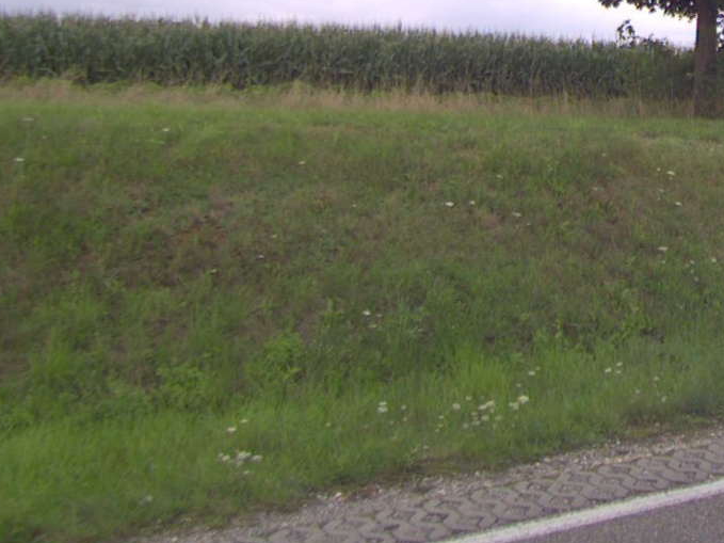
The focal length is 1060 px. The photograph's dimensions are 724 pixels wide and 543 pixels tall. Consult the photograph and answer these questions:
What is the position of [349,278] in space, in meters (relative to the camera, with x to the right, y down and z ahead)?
(-0.06, 0.04, 7.19)

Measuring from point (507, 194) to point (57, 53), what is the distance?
18779mm

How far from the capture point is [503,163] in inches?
335

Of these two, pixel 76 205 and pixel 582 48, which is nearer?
pixel 76 205

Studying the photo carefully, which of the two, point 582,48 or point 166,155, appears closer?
point 166,155

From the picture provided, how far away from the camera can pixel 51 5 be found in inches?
1111

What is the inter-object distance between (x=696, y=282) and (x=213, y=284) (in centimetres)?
343

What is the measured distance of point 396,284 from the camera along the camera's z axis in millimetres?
7204

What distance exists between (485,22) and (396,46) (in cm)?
321

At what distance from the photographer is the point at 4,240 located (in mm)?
6943

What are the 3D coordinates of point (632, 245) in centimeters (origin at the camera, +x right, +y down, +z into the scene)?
(207, -17, 803)

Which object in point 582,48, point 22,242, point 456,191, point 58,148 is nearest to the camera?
point 22,242

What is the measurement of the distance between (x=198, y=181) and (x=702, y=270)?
3.71m

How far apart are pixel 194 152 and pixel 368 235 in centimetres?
138

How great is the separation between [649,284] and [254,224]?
284cm

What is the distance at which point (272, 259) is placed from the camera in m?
7.29

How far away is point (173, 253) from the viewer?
7.13 meters

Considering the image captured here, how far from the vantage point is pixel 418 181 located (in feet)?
27.1

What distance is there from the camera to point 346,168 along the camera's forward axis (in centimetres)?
821

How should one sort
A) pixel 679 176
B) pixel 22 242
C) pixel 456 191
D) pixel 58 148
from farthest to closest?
pixel 679 176
pixel 456 191
pixel 58 148
pixel 22 242

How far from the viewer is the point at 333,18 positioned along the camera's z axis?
1127 inches

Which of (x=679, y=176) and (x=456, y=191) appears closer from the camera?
(x=456, y=191)

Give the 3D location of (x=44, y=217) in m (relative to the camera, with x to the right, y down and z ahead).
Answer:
(-1.93, -0.35, 7.15)
